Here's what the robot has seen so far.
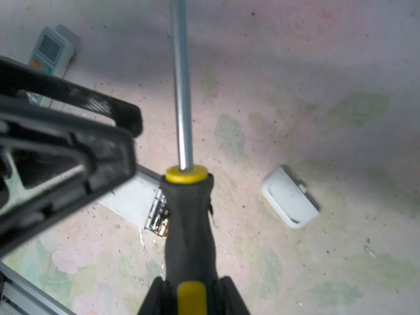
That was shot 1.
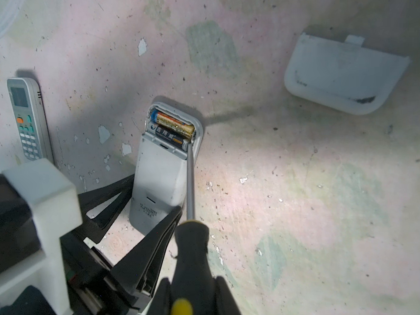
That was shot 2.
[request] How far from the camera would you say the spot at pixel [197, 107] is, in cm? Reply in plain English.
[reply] It's about 17 cm away.
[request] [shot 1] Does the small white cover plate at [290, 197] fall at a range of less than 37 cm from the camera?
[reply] yes
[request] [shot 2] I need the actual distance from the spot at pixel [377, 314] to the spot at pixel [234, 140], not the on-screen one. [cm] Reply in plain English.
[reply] That's roughly 16 cm.
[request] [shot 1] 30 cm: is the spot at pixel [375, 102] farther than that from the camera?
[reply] no
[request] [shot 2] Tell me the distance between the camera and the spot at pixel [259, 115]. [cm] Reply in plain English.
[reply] I'd say 16 cm.
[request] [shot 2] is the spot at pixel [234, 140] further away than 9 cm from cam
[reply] yes
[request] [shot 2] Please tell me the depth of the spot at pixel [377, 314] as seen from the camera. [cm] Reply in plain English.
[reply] It's roughly 15 cm from the lens.
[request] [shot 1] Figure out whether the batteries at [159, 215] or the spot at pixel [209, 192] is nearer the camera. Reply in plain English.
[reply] The spot at pixel [209, 192] is nearer.
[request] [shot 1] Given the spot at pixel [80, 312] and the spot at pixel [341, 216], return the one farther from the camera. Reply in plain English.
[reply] Farther: the spot at pixel [80, 312]
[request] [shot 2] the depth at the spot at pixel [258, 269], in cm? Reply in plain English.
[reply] About 19 cm.
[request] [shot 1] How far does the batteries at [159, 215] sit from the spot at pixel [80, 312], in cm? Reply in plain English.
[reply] Approximately 19 cm.
